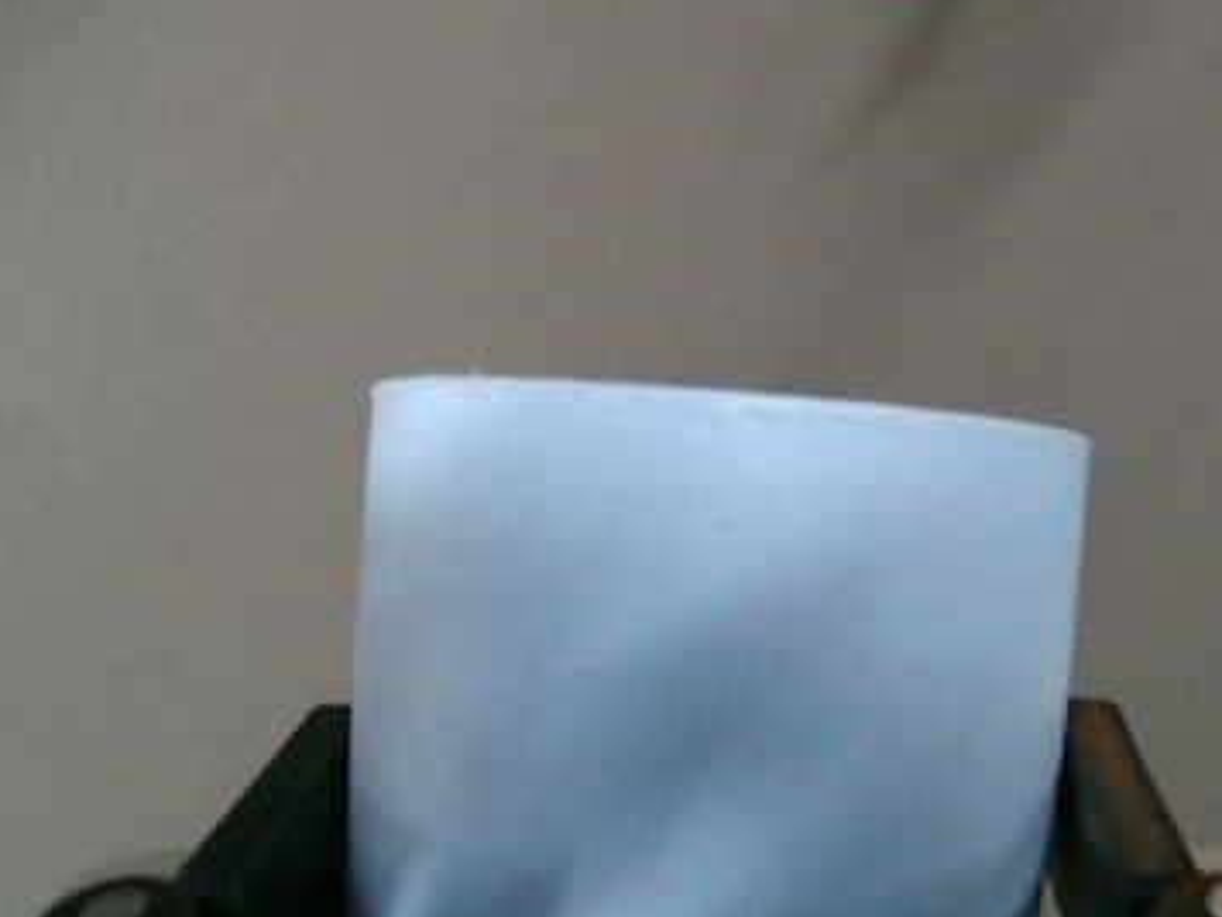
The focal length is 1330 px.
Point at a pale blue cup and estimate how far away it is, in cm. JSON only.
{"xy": [715, 668], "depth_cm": 11.2}
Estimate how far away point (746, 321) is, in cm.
49.2
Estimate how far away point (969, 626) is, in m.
0.12
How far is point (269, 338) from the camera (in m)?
0.49
